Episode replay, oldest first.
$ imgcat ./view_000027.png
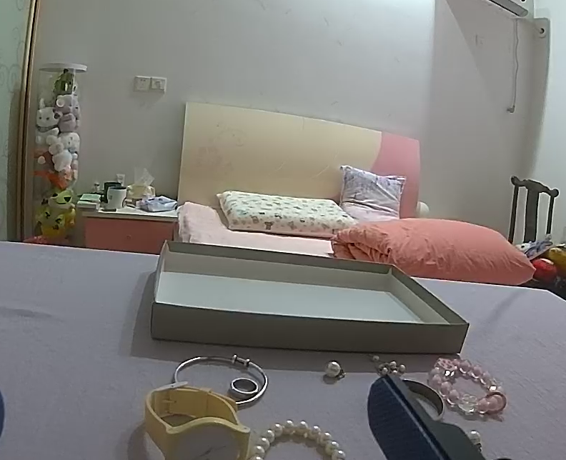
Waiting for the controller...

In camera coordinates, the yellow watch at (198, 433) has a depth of 0.21 m.
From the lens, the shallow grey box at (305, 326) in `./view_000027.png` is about 0.39 m away.
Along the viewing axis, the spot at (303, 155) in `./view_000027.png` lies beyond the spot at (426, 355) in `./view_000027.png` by 2.06 m.
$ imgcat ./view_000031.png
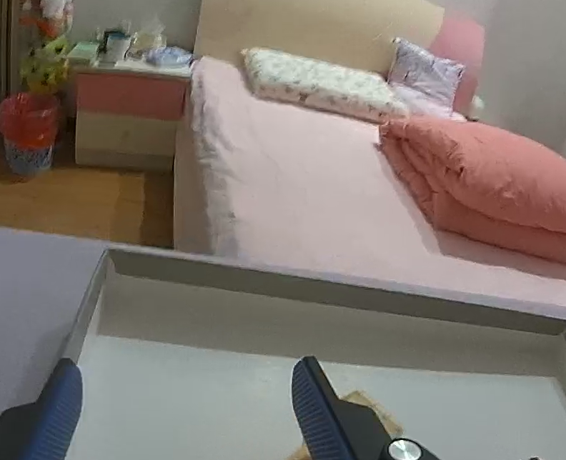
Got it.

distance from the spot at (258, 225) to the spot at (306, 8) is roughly 1.38 m
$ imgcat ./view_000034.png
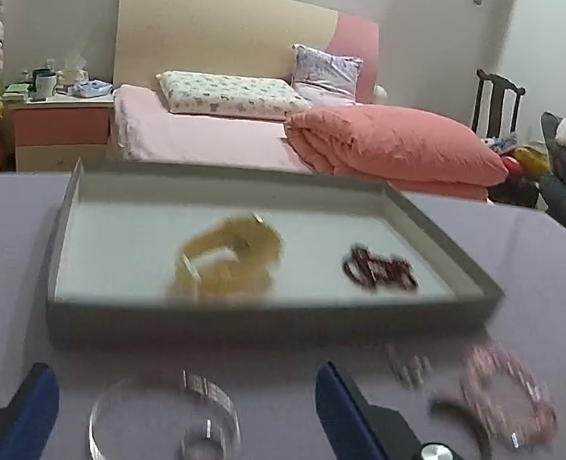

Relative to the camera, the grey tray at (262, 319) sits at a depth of 0.24 m.
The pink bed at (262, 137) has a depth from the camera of 1.68 m.
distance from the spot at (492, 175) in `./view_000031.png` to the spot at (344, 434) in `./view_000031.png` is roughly 1.12 m
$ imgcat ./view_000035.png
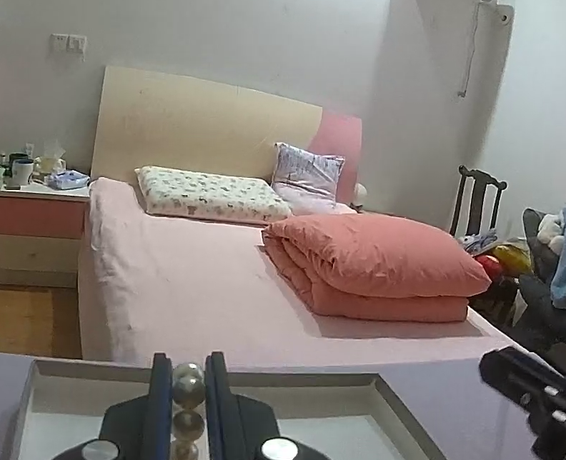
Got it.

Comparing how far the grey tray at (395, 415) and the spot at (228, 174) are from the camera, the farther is the spot at (228, 174).
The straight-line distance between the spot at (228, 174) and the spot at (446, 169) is 1.68 m.
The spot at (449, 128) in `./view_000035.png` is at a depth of 2.93 m.
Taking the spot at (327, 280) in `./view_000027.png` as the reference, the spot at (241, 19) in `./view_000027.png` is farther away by 1.69 m.
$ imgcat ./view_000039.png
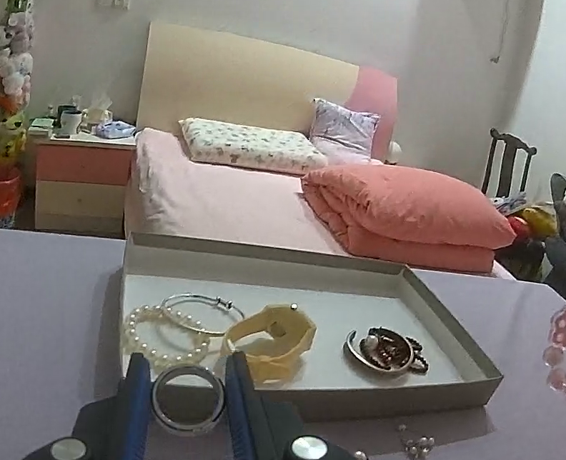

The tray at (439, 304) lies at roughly 0.45 m from the camera.
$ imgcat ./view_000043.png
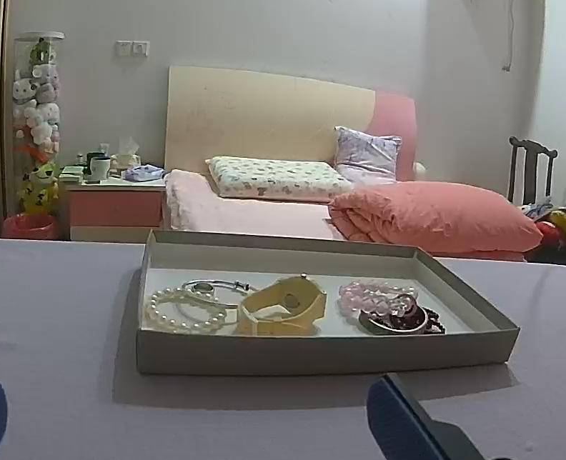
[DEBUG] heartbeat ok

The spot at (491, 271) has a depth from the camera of 0.60 m.
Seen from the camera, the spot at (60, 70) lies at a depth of 1.95 m.
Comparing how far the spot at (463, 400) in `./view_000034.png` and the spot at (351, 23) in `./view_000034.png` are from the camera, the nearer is the spot at (463, 400) in `./view_000034.png`.
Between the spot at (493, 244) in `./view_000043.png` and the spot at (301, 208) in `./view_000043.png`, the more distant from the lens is the spot at (301, 208) in `./view_000043.png`.
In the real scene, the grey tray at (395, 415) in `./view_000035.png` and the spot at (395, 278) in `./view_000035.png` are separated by 0.95 m, point to point.
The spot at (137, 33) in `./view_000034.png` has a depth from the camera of 1.90 m.
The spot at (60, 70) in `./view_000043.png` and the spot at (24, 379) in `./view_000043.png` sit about 2.17 m from each other.
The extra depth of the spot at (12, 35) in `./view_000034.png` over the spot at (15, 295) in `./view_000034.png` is 1.45 m.
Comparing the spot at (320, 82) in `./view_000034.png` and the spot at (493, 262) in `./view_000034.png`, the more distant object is the spot at (320, 82) in `./view_000034.png`.
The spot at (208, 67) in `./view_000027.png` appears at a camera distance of 2.30 m.
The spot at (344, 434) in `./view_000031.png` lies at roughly 0.08 m from the camera.
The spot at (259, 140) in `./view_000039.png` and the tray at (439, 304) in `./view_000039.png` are 1.67 m apart.
